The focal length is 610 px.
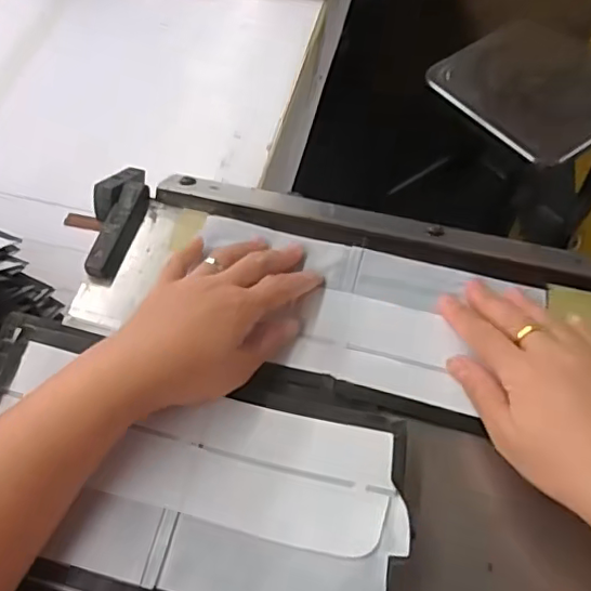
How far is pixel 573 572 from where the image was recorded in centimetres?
33.3

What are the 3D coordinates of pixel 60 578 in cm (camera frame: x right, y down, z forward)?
(-11.6, 13.8, 29.1)

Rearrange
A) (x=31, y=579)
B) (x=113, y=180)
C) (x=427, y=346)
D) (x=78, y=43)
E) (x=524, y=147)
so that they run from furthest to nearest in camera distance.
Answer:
(x=524, y=147) → (x=78, y=43) → (x=113, y=180) → (x=427, y=346) → (x=31, y=579)

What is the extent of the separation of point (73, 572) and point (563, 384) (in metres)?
0.26

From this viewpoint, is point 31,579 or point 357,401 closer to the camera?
point 31,579

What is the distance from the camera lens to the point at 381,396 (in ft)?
1.22

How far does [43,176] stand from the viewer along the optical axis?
25.43 inches

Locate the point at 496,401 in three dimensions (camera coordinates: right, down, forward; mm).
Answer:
(105, 56, 352)

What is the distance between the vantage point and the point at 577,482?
1.004ft

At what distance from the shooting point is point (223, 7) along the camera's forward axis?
0.77 meters

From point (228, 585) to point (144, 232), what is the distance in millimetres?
238

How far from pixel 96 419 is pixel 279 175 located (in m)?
0.52

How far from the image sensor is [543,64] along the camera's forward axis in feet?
3.51

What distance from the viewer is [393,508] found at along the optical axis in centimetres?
32.0

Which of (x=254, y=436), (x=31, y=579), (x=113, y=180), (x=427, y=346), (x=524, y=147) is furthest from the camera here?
(x=524, y=147)

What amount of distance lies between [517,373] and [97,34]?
2.164 ft

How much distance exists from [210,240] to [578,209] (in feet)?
4.11

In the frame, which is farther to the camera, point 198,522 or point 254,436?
point 254,436

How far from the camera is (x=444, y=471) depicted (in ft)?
1.16

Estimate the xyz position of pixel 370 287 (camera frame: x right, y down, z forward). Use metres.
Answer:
(0.047, -0.006, 0.413)

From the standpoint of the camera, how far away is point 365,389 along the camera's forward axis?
14.68 inches

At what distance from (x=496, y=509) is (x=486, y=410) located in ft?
0.16

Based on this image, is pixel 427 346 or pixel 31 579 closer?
pixel 31 579
